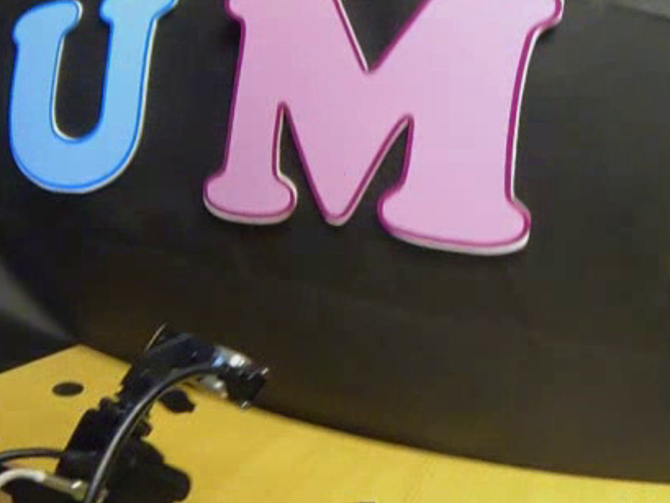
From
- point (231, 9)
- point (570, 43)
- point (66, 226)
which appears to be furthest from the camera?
point (66, 226)

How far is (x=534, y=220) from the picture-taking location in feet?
1.54

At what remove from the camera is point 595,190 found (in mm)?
442

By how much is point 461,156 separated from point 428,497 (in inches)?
16.71

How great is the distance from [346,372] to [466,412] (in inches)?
6.03

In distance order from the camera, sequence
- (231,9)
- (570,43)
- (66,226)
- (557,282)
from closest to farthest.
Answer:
(570,43), (557,282), (231,9), (66,226)

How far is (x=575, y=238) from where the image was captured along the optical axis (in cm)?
46.0

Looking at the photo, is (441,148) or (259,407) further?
(259,407)

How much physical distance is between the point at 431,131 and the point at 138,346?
1.880ft

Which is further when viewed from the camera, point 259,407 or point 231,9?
point 259,407

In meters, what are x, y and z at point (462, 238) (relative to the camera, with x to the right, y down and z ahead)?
(0.124, -0.015, 0.498)

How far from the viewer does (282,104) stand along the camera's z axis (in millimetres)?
534

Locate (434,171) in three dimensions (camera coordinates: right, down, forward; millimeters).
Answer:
(94, -88, 492)

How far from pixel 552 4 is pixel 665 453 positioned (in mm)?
589

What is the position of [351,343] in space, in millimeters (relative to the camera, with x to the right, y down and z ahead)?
(16, 119, 597)

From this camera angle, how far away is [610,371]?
1.587 feet

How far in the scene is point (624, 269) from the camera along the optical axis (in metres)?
0.45

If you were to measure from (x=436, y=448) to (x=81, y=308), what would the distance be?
60.1 centimetres

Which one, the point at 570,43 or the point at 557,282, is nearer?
the point at 570,43

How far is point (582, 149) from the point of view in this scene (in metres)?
0.44

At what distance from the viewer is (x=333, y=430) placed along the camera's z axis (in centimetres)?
68.4

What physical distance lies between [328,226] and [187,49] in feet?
0.98

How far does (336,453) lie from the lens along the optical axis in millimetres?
629
